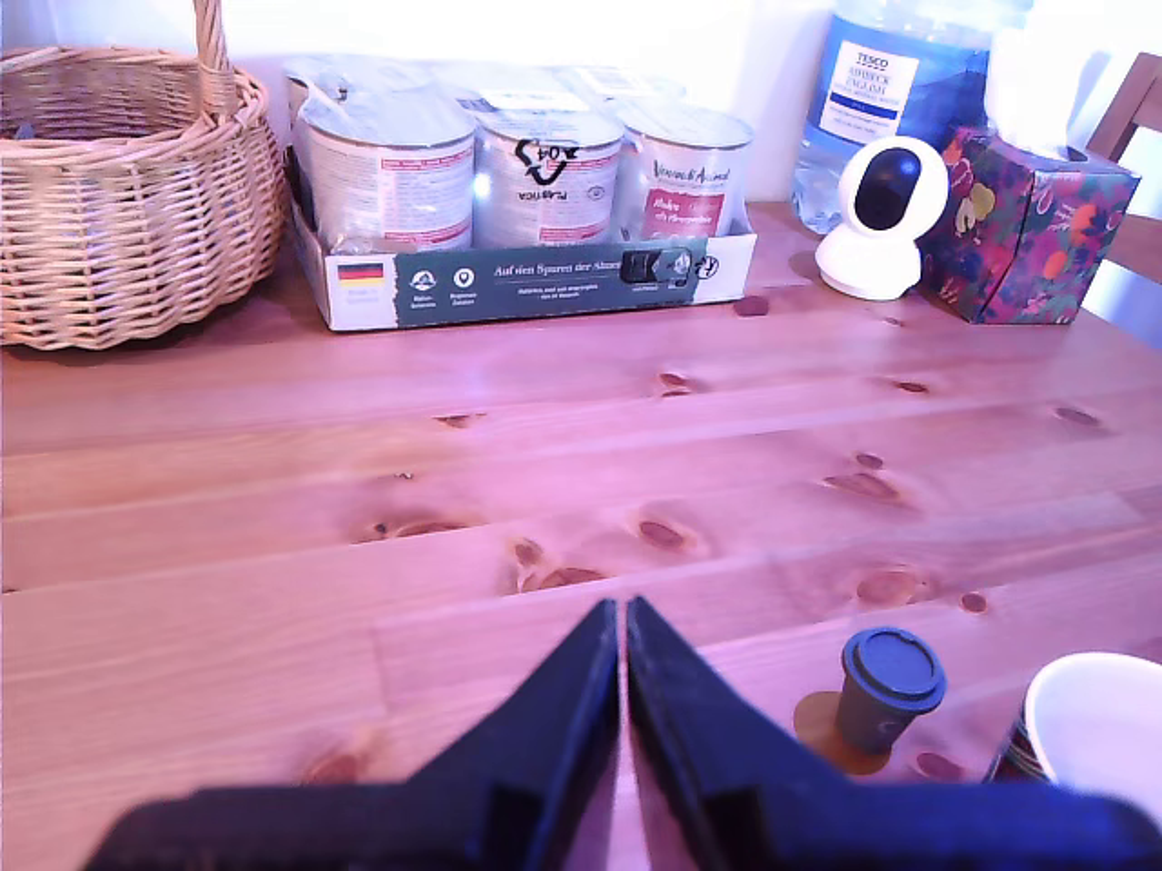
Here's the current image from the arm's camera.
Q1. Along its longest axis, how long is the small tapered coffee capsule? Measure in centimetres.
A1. 4.8 centimetres

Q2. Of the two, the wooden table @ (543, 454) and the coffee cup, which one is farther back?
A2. the wooden table

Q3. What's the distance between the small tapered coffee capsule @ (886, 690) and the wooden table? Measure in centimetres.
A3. 21.4 centimetres

